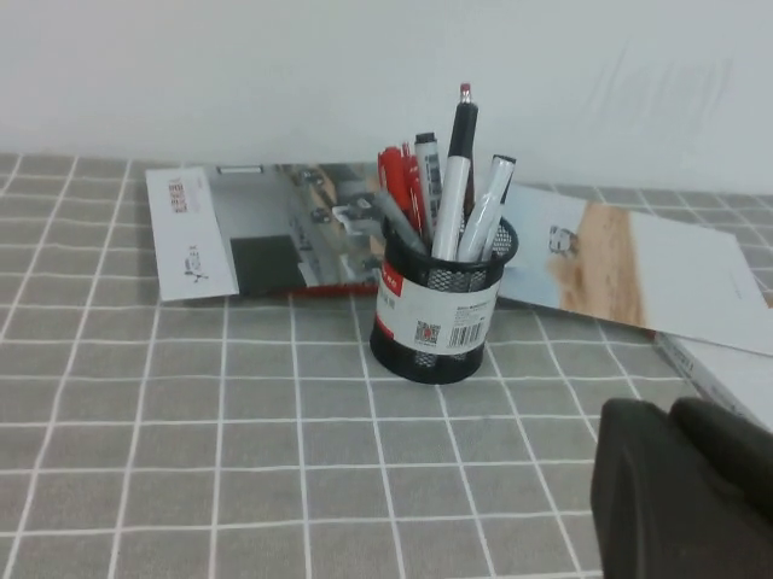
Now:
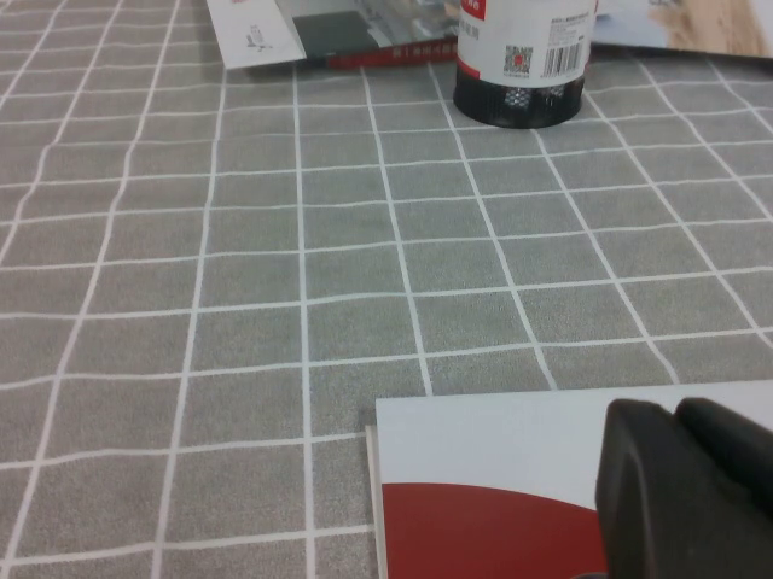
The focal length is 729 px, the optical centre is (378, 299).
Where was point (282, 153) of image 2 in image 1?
[206, 400]
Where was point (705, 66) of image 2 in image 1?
[592, 324]
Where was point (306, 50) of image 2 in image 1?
[239, 284]
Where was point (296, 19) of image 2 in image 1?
[233, 242]
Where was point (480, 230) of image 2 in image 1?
[381, 509]
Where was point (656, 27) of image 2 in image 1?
[552, 282]
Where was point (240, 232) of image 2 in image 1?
[158, 499]
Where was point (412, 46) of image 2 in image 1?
[337, 285]
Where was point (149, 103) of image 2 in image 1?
[83, 325]
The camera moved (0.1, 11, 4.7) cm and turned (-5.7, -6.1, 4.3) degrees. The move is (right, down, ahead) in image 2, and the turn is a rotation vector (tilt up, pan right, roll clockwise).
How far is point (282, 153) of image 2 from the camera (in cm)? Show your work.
Match in image 1: (206, 400)
Lens distortion: small
Corrected for the turn = (206, 400) rotated by (5.7, 6.1, -4.3) degrees = (293, 335)
Shift in y = 335 - 153 = 182 px
Pixels from centre = 335 - 299 = 36 px
Depth = (focal length * move down - pixels from centre * move ahead) / shift = (729 * 11 - 36 * 4.7) / 182 = (8019 - 169.2) / 182 = 7849.8 / 182 = 43.1 cm
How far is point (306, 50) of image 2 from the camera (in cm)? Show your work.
Match in image 1: (239, 284)
Lens distortion: small
Corrected for the turn = (239, 284) rotated by (5.7, 6.1, -4.3) degrees = (314, 219)
Shift in y = 219 - 50 = 169 px
Pixels from centre = 219 - 299 = -80 px
Depth = (focal length * move down - pixels from centre * move ahead) / shift = (729 * 11 - (-80) * 4.7) / 169 = (8019 - (-376)) / 169 = 8395 / 169 = 49.7 cm
